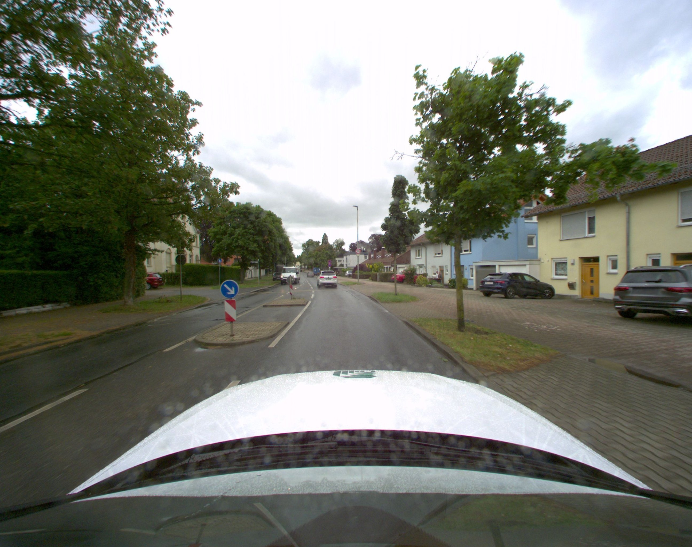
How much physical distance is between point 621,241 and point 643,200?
2003mm

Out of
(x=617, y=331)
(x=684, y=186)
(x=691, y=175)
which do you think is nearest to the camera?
(x=617, y=331)

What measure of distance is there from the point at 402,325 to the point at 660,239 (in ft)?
44.5

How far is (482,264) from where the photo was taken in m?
21.9

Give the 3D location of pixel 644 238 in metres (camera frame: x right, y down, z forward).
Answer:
(13.94, -1.56, 12.31)

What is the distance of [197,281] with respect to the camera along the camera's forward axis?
28.3 metres

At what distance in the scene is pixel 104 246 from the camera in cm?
1405

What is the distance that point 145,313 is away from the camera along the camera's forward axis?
35.3 feet

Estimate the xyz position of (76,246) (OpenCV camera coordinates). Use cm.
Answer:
(-1372, -124, 1294)

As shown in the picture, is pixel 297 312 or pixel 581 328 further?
pixel 297 312

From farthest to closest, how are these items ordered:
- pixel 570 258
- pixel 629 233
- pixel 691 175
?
1. pixel 570 258
2. pixel 629 233
3. pixel 691 175

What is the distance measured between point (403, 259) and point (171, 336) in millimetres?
42115

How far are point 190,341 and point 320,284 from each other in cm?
1815

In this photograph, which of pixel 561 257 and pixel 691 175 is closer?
pixel 691 175

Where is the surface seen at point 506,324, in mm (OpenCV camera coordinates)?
(4694, 1572, 7798)

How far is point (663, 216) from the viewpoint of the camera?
1164 cm

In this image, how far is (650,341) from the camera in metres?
5.68

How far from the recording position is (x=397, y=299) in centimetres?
1323

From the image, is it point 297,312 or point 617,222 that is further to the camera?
point 617,222

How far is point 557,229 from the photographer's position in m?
16.4

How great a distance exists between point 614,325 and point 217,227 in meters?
33.6

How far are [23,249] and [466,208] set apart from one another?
697 inches

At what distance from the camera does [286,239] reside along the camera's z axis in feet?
149
